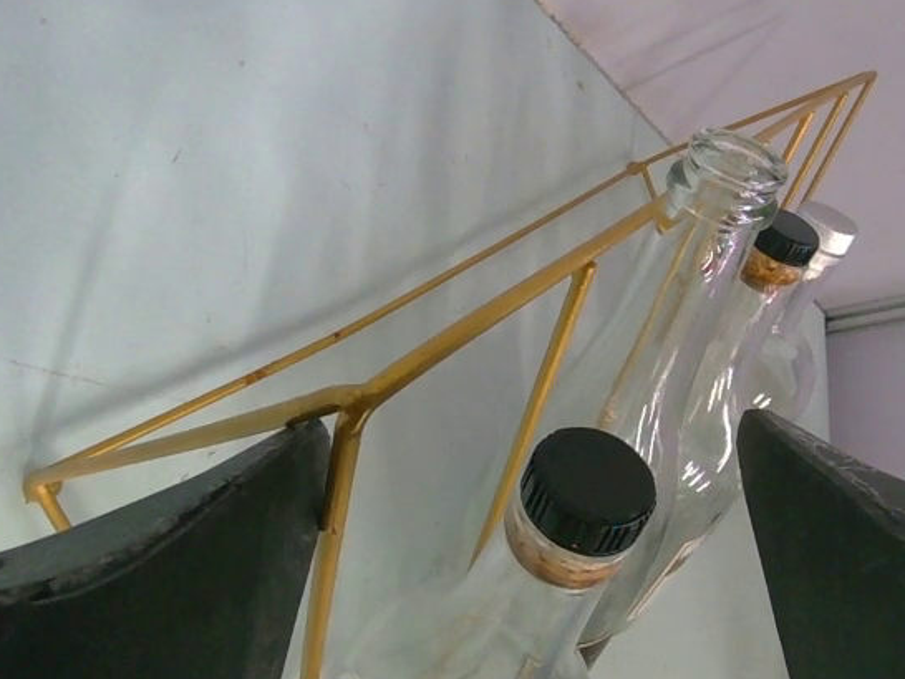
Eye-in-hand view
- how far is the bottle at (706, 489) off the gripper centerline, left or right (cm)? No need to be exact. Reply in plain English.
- Close to 8 centimeters to the right.
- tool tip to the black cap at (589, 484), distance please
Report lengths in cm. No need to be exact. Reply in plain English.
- Estimated at 2 centimeters.
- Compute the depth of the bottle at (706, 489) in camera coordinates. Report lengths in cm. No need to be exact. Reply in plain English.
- The depth is 34 centimeters.
